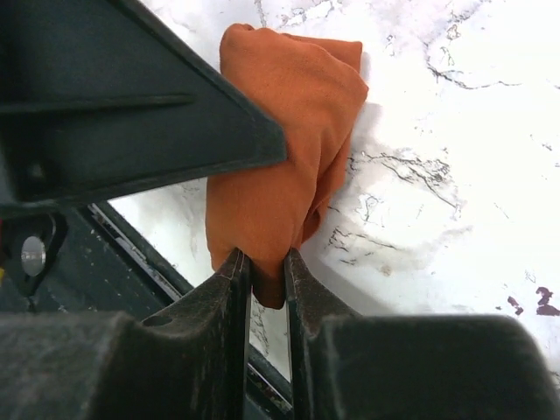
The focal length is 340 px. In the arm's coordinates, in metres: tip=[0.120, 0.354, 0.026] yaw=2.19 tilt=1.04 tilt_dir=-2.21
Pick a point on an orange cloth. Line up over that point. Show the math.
Orange cloth: pixel (304, 80)
Spot straight below the gripper: (286, 256)
Error right in the image: about 0.030 m
Error up in the image: about 0.062 m
Image right, in the arm's axes = (cos(yaw), sin(yaw)) = (cos(2.19), sin(2.19)) = (-0.580, 0.814)
Image up, in the arm's axes = (-sin(yaw), cos(yaw)) = (-0.814, -0.580)
Move = error right * image right + error up * image up = 0.030 * (-0.580, 0.814) + 0.062 * (-0.814, -0.580) = (-0.068, -0.012) m
Target = tip + move = (0.120, 0.354) + (-0.068, -0.012) = (0.052, 0.342) m
Distance to move = sqrt((-0.068)^2 + (-0.012)^2) = 0.069 m
Lined up already (within 0.02 m)? 0.069 >= 0.02, so no
